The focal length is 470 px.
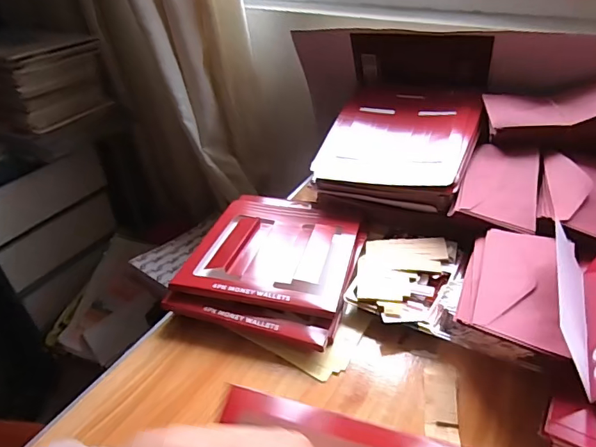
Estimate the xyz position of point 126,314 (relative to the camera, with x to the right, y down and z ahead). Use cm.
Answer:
(-42.7, 22.8, 118.6)

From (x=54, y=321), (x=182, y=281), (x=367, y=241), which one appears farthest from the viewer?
(x=54, y=321)

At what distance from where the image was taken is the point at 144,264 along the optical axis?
99.0cm

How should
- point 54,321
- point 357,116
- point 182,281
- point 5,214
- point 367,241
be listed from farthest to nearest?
point 54,321, point 5,214, point 357,116, point 367,241, point 182,281

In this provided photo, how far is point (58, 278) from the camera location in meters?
1.167

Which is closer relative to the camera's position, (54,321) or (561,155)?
(561,155)

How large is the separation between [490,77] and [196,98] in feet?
1.861

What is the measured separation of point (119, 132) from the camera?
1213 millimetres

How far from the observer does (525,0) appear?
762mm

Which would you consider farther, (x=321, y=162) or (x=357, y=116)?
(x=357, y=116)

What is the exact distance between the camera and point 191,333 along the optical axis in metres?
0.538

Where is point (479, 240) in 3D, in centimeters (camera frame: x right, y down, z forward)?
(21.7, 2.0, 54.4)

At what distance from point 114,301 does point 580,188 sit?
41.20 inches

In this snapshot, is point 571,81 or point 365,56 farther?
point 365,56

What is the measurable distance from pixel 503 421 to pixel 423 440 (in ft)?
0.348

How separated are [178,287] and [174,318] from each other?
42 millimetres

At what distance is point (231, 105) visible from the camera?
1.003m

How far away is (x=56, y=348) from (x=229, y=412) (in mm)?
962

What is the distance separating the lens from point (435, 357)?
49.0 centimetres

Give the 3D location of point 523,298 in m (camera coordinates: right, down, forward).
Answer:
(0.218, 0.073, 0.440)

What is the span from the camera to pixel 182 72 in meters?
0.930

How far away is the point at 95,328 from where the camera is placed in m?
1.168

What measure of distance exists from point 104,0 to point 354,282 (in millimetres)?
896
